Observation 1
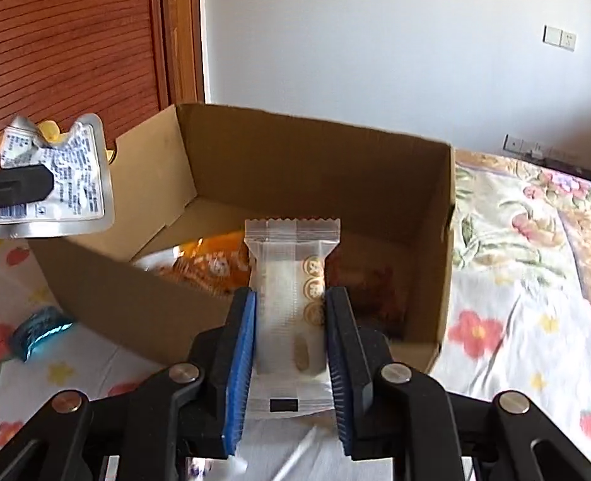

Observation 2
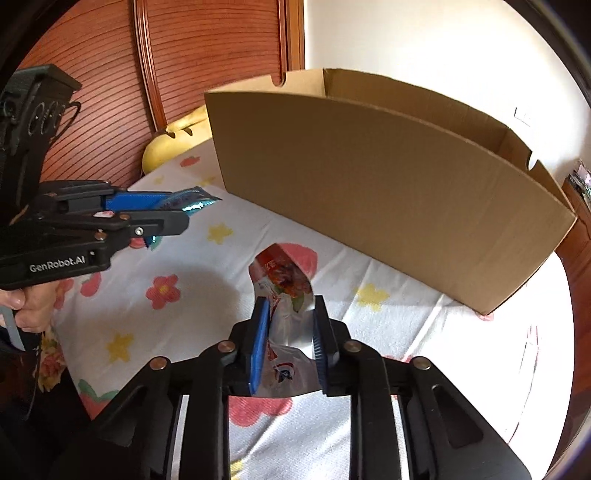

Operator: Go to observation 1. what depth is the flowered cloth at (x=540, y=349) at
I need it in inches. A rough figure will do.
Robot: around 11 in
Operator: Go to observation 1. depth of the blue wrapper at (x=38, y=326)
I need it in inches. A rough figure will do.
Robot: around 11 in
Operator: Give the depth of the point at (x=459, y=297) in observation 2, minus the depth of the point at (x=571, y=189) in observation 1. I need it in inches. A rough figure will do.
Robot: -32 in
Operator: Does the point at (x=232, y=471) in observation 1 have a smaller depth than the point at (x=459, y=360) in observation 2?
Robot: nope
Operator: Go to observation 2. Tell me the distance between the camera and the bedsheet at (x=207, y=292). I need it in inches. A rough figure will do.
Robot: around 6 in
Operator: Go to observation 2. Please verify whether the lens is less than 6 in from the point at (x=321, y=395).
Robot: yep
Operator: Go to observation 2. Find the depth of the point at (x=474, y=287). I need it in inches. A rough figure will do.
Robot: around 5 in
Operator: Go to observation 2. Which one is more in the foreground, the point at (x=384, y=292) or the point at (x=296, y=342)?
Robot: the point at (x=296, y=342)
